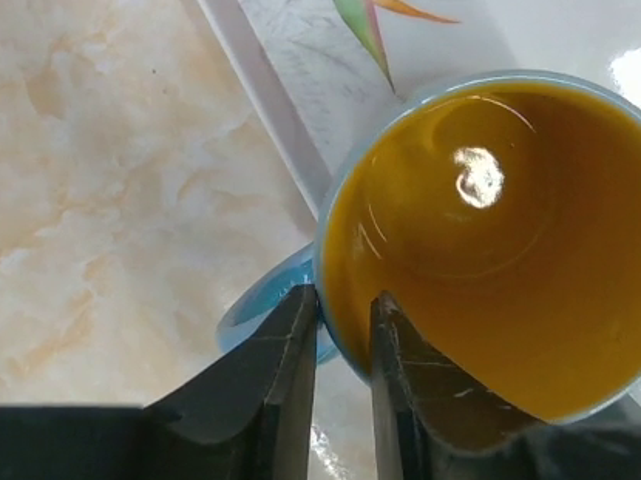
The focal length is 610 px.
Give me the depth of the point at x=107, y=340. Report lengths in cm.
27.8
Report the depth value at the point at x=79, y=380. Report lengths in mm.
283
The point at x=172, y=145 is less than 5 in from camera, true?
Nope
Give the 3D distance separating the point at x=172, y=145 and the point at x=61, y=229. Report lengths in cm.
6.3
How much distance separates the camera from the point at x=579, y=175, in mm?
187
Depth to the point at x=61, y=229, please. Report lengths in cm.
26.7
